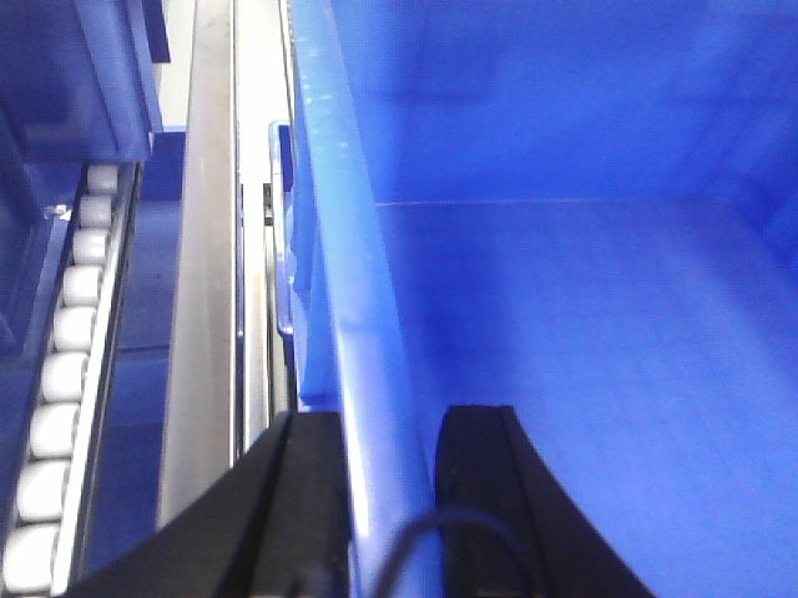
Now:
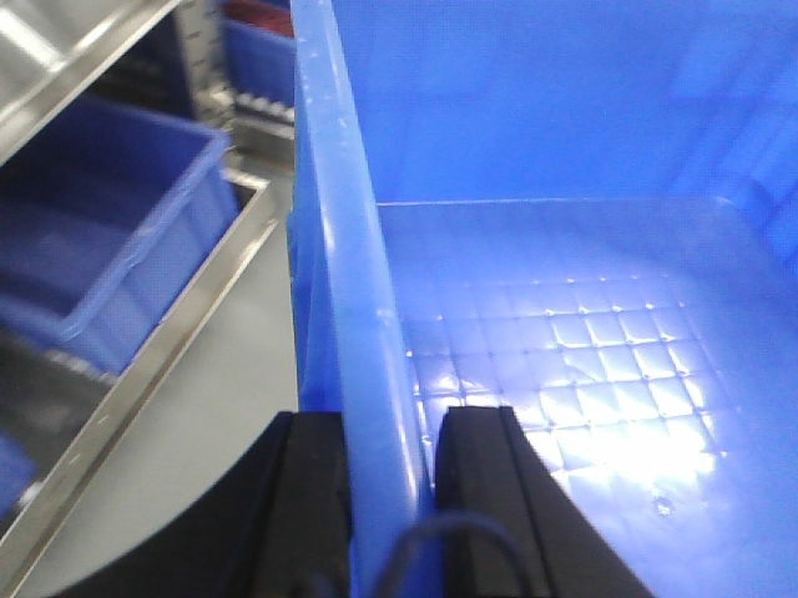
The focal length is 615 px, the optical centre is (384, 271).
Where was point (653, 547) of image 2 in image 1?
[681, 498]
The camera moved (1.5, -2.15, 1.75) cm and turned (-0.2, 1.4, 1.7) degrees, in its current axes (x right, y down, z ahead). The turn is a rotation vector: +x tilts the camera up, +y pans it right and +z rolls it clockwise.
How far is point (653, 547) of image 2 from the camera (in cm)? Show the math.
Same point in image 1: (681, 498)
Lens distortion: small
With the camera's turn undone = (681, 498) rotated by (0.2, -1.4, -1.7) degrees = (669, 484)
Shift in y = 484 - 547 = -63 px
Pixels from centre = 484 - 271 = 213 px
Depth = (focal length * move down - pixels from centre * move ahead) / shift = (615 * (-2.15) - 213 * 1.75) / (-63) = (-1322.25 - 372.75) / (-63) = -1695 / (-63) = 26.9 cm
